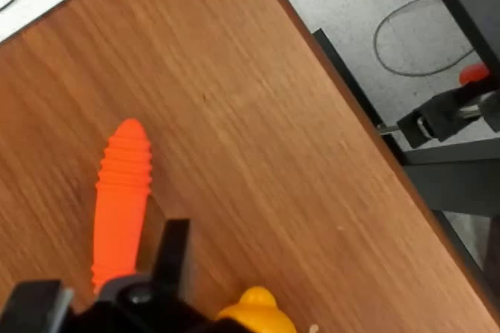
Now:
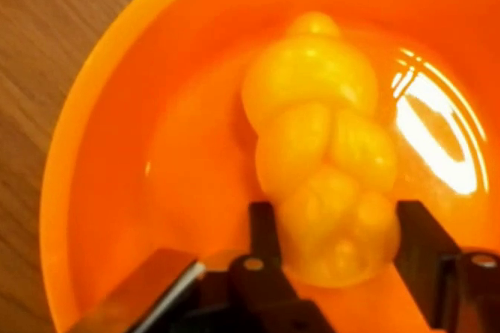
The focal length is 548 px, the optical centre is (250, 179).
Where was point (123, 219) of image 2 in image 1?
out of view
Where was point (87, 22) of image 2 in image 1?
out of view
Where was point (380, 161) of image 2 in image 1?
out of view
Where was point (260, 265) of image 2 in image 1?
on the gripper
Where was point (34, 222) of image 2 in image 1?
out of view
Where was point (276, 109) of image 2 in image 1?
out of view
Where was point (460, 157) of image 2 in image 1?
out of view
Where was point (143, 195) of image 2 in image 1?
out of view
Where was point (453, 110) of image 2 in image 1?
out of view
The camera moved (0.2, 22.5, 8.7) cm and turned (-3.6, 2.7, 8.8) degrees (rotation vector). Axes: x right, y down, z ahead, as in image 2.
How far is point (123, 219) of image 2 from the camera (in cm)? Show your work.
Match in image 1: out of view, so can't triangulate
Estimated depth: about 17.1 cm
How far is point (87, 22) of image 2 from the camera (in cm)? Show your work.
Match in image 1: out of view, so can't triangulate
Estimated depth: about 17.6 cm
